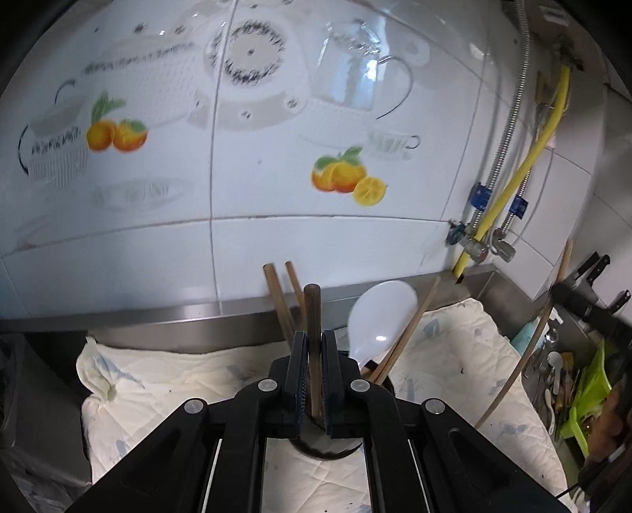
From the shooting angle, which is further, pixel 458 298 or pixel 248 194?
pixel 458 298

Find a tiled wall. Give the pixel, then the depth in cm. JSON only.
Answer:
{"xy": [256, 177], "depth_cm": 21.3}

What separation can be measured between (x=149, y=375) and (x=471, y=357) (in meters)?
0.570

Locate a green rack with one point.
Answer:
[588,395]

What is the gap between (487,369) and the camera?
384 millimetres

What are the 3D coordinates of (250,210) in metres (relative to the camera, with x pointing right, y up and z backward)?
(-0.067, 0.064, -0.232)

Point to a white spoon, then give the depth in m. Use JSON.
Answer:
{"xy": [379, 315], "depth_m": 0.244}

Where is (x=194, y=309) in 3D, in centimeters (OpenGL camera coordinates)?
(-14.7, -4.2, -26.5)

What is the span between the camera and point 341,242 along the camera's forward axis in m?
0.302

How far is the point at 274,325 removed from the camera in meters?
0.308

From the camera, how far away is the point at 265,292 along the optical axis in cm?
30.4

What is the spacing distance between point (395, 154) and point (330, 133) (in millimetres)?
88

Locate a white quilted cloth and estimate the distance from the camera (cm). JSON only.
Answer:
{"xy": [454, 355], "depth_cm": 40.9}

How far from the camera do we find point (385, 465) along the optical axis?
0.045 meters

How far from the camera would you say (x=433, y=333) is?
43.2cm

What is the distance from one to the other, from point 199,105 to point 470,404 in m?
0.554

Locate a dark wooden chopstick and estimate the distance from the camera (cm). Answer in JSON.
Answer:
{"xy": [312, 315], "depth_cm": 12.7}

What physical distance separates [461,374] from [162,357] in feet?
1.637

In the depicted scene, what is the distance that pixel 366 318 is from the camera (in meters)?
0.245

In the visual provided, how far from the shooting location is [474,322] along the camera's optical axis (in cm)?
47.8

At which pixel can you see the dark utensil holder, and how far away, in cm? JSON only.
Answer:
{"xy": [327, 447], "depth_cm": 21.8}

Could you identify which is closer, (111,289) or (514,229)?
(111,289)

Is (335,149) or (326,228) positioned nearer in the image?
(335,149)
